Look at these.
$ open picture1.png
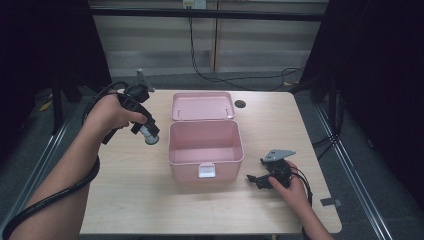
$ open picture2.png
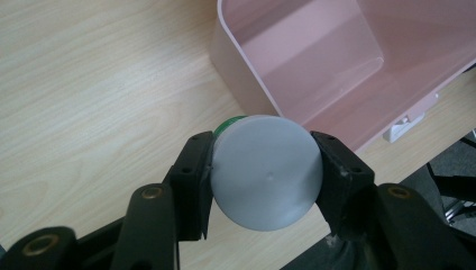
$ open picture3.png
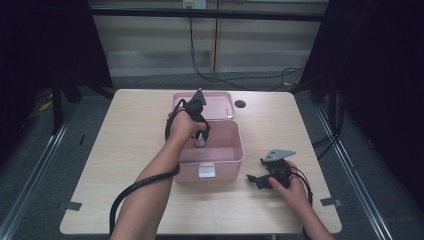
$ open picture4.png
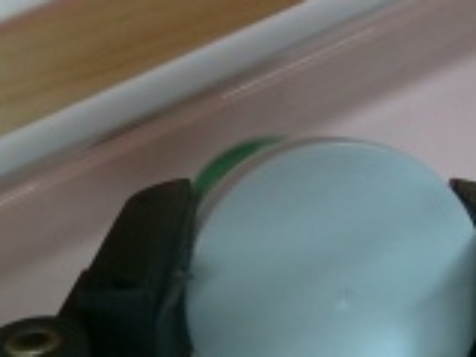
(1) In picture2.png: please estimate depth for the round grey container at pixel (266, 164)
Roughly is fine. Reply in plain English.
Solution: The camera sees the round grey container at pixel (266, 164) at a depth of 8 cm.
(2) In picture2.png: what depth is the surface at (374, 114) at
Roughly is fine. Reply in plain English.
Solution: The surface at (374, 114) sits 23 cm from the camera.
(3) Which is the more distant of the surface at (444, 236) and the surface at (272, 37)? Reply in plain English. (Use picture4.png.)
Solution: Comparing how far the surface at (444, 236) and the surface at (272, 37) are from the camera, the farther is the surface at (444, 236).
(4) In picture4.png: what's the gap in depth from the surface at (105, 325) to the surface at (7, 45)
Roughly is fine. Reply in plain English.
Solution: Behind the surface at (105, 325), at a greater camera distance, sits the surface at (7, 45), by 10 cm.
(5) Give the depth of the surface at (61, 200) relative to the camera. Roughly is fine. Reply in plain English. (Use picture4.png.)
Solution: Looking through the camera, the surface at (61, 200) is about 17 cm away.
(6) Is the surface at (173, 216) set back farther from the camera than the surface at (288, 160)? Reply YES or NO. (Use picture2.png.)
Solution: NO.
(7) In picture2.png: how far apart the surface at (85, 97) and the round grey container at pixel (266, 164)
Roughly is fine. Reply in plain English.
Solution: The straight-line distance between the surface at (85, 97) and the round grey container at pixel (266, 164) is 25 cm.
